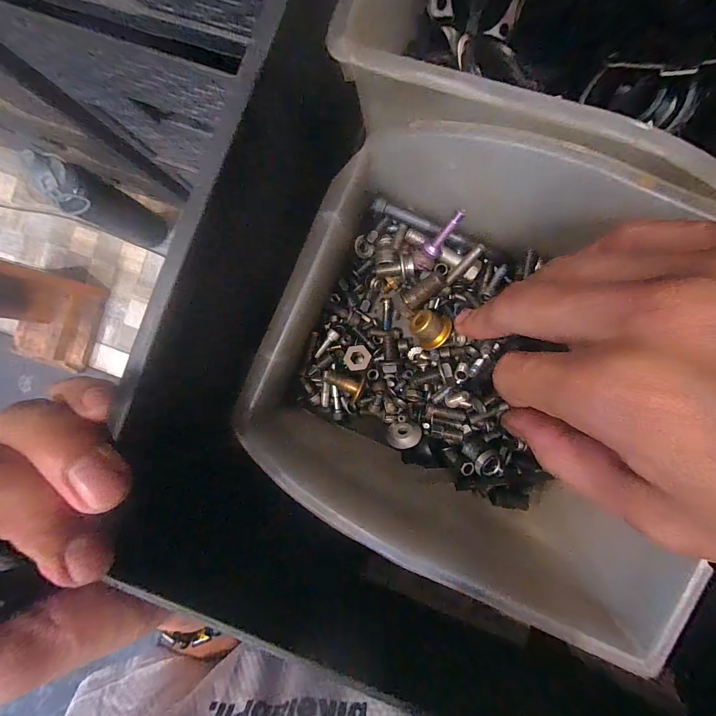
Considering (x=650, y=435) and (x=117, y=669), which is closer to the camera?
(x=650, y=435)

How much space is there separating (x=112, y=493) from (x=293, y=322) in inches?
3.85

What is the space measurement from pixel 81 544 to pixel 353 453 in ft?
0.400

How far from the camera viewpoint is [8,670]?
10.3 cm

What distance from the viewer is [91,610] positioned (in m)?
0.119

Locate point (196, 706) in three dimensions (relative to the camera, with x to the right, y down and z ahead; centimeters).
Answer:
(-10.3, 22.3, 21.8)

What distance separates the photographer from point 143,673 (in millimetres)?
274

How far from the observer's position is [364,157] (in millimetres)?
163

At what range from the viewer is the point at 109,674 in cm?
28.1

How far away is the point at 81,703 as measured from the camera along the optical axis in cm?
26.1

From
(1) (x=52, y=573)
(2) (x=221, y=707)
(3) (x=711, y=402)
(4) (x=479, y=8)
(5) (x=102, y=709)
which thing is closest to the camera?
(3) (x=711, y=402)

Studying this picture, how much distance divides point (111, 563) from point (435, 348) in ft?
0.587

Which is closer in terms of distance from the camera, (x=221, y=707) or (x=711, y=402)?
(x=711, y=402)

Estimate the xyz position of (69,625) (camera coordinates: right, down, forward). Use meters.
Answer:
(-0.097, 0.090, 0.114)

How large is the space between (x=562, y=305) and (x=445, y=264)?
0.100m

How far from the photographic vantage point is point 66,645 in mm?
113

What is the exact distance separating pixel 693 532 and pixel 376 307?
177 mm

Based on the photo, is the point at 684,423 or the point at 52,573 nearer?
the point at 684,423

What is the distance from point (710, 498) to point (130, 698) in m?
0.380

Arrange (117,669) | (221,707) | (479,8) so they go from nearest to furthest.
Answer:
(479,8) < (221,707) < (117,669)

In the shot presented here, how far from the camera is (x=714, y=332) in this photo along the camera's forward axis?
80 millimetres

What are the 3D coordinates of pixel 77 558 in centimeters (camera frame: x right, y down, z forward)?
(-8.8, 6.3, 10.7)

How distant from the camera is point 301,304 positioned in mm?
169
